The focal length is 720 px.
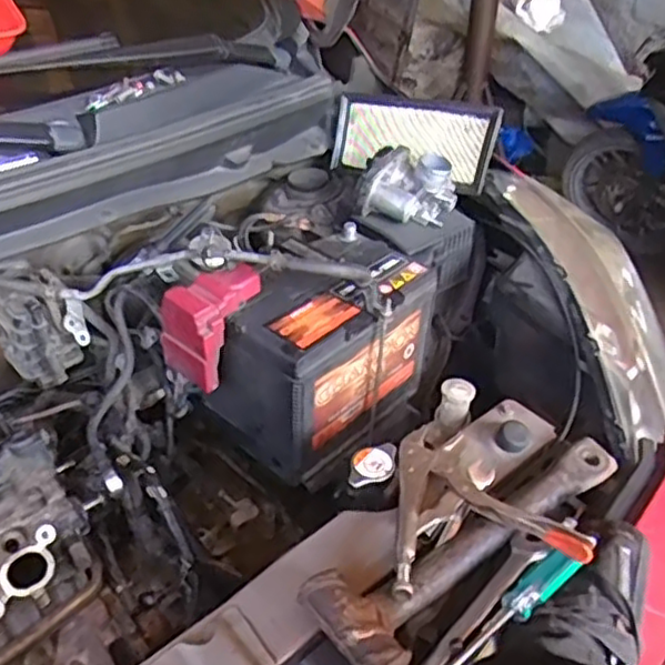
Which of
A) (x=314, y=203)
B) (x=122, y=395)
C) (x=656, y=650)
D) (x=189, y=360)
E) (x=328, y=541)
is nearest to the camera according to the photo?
(x=328, y=541)

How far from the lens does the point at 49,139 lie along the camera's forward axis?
79.3 cm

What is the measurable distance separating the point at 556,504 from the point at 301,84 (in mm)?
664

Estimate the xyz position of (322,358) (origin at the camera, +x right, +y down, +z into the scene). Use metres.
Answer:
(-0.011, 0.028, 0.777)

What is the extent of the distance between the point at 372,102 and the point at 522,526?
2.264 feet

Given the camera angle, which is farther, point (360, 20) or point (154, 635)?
point (360, 20)

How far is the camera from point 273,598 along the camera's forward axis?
587mm

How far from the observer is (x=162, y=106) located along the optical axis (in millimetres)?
917

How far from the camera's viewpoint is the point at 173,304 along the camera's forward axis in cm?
74.9

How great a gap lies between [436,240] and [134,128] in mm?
411

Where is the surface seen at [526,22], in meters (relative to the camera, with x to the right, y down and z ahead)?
(0.621, -0.991, 2.295)

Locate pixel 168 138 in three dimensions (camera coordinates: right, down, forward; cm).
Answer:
(-20.2, -23.9, 87.7)

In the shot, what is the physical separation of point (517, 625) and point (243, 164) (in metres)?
0.689

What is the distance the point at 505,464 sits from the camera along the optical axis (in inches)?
27.99

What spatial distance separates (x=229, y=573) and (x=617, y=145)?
6.180ft

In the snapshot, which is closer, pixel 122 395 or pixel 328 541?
pixel 328 541

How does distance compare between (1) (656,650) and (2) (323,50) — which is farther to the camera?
(1) (656,650)

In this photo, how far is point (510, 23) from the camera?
2298 mm

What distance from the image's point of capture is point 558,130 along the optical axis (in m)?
2.629

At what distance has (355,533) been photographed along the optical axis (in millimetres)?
648

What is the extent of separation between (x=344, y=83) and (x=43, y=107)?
493 mm

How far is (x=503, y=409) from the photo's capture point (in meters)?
0.776

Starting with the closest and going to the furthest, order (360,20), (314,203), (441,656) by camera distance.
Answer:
(441,656), (314,203), (360,20)
